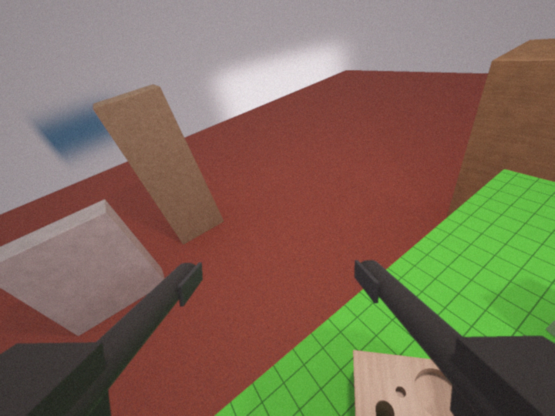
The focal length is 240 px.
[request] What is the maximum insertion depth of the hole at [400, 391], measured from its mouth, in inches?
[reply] 0.5
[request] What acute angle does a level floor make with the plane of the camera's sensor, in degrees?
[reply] 52
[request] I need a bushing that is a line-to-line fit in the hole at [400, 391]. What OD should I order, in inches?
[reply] 0.5
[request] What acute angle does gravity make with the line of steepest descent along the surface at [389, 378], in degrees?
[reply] 90
